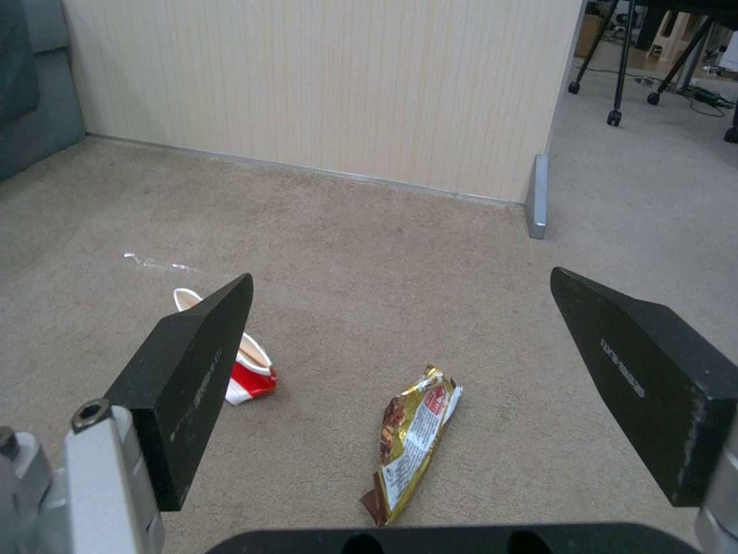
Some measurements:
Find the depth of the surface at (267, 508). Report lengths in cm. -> 41.3 centimetres.
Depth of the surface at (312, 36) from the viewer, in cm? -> 91.3 centimetres.
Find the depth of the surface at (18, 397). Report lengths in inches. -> 19.0 inches.
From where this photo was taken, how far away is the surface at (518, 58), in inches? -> 34.4 inches.
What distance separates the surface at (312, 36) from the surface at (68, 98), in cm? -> 68.6 centimetres.
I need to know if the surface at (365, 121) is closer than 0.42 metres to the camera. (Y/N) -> N.
